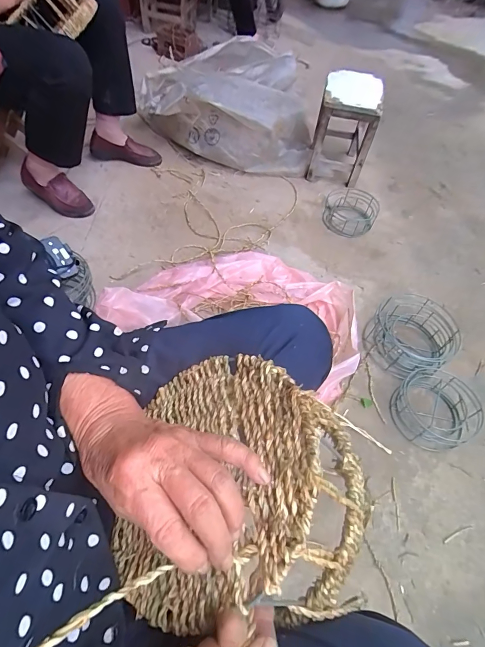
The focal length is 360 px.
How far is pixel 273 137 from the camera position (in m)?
1.360

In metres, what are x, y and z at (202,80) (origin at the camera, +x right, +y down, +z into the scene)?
(-0.142, -0.874, 1.289)

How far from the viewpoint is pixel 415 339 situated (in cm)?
102.8

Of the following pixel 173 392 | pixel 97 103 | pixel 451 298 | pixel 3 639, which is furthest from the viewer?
pixel 97 103

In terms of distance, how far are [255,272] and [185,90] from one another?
73.9cm

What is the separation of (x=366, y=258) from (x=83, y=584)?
1137 millimetres

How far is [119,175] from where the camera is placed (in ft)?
4.401

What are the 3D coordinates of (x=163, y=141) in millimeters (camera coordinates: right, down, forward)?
(-329, -764, 1505)

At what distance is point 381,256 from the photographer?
3.930 ft

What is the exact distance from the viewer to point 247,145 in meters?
1.395

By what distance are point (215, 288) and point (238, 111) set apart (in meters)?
0.724

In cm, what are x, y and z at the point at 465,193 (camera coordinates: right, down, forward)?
(91.6, -53.5, 147.7)

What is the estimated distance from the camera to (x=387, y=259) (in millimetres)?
1188

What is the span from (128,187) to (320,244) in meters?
0.720

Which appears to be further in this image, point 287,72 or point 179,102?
point 287,72

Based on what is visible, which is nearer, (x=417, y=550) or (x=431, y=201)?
(x=417, y=550)

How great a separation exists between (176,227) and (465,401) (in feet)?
3.170

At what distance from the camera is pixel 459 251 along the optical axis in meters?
1.234

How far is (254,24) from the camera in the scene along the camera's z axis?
2287 mm

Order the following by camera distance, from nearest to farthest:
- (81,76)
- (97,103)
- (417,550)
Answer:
(417,550), (81,76), (97,103)

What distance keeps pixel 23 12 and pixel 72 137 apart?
0.283 meters

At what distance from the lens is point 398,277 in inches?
44.43

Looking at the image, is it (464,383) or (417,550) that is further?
(464,383)
